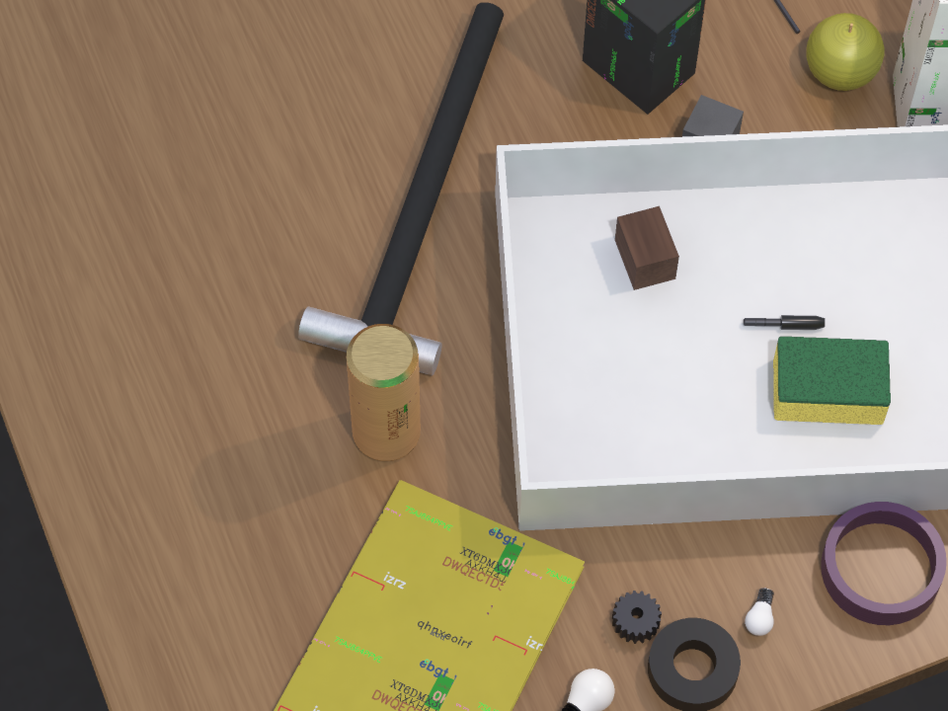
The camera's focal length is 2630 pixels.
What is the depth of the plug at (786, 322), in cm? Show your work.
True size: about 6.4 cm
Edges: (744, 322), (825, 322)
Size in the image = 825 - 744 = 81 px
Depth = focal length * true size / size in the image = 2630 * 6.4 / 81 = 207.8 cm
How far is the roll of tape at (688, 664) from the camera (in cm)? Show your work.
True size: about 6.8 cm
Edges: (648, 664), (740, 664)
Size in the image = 740 - 648 = 92 px
Depth = focal length * true size / size in the image = 2630 * 6.8 / 92 = 194.4 cm
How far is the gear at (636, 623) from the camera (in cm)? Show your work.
True size: about 3.8 cm
Edges: (636, 592), (636, 642)
Size in the image = 642 - 592 = 50 px
Depth = focal length * true size / size in the image = 2630 * 3.8 / 50 = 199.9 cm
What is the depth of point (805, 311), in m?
2.093
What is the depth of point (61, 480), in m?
2.024
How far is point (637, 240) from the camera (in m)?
2.080
